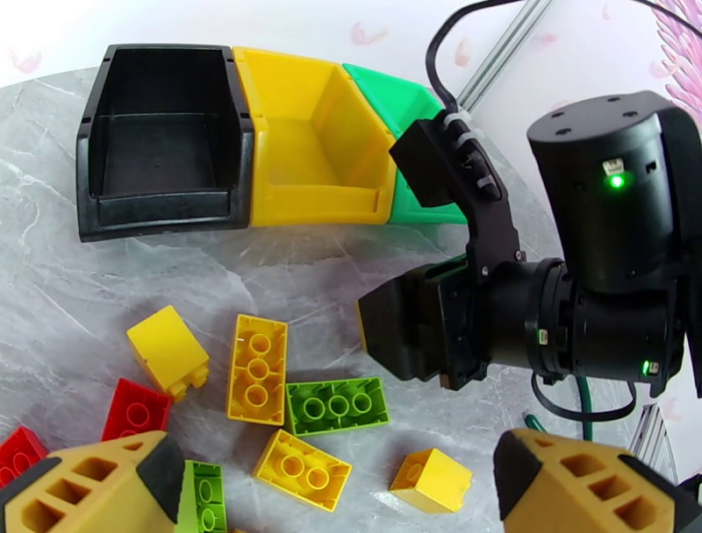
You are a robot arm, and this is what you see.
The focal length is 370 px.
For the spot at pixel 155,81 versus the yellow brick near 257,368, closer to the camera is the yellow brick near 257,368.
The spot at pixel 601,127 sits 9.1 centimetres from the camera.
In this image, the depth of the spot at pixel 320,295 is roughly 27.6 centimetres.
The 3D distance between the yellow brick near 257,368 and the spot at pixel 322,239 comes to 13.2 centimetres.
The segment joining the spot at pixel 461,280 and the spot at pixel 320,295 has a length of 12.6 centimetres.
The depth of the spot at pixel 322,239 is 30.6 centimetres.
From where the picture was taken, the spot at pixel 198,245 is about 25.4 centimetres away.
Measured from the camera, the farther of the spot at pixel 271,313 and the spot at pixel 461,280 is the spot at pixel 271,313.
